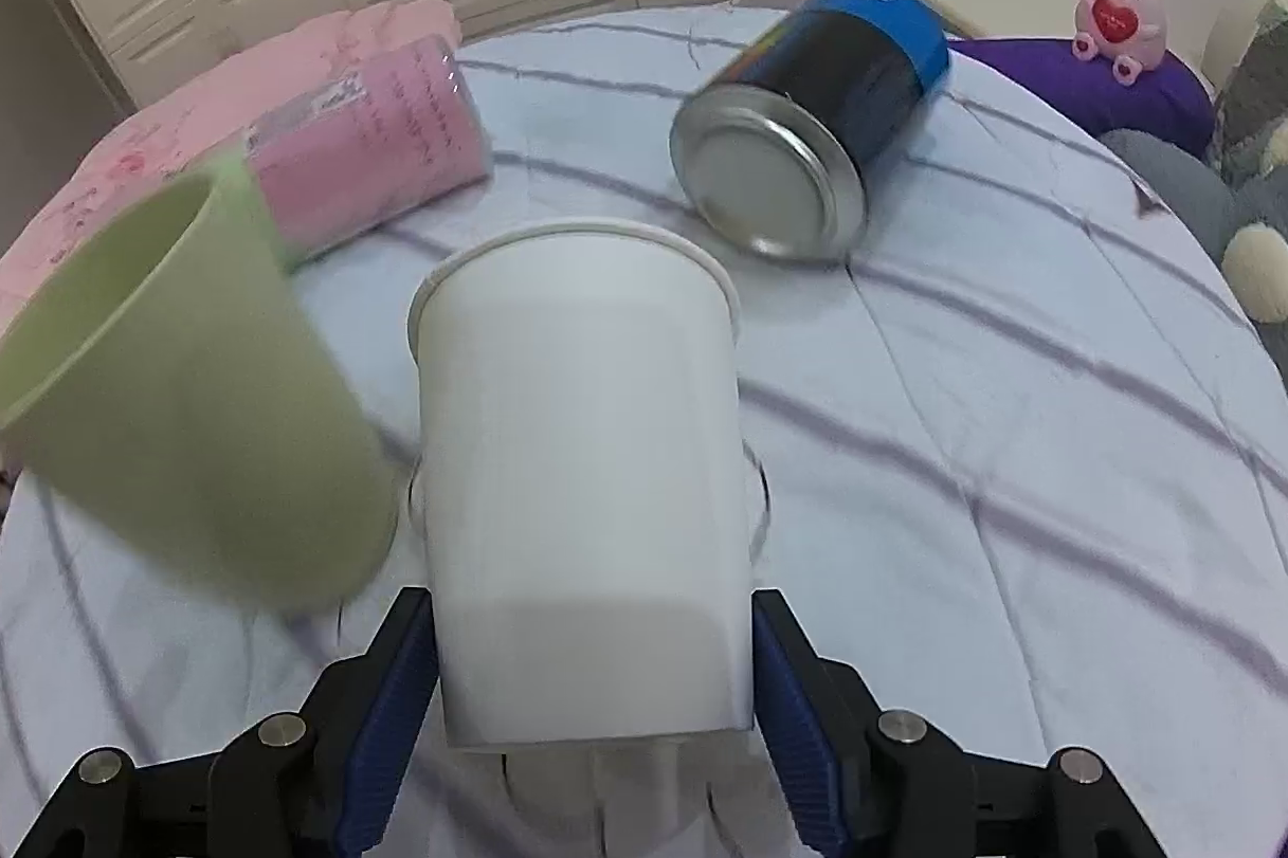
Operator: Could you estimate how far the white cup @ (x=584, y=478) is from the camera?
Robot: 9.7 cm
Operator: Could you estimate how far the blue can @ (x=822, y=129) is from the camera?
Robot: 14.9 cm
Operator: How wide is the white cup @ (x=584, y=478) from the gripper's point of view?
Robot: 5.6 cm
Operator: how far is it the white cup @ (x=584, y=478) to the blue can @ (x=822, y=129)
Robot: 11.8 cm
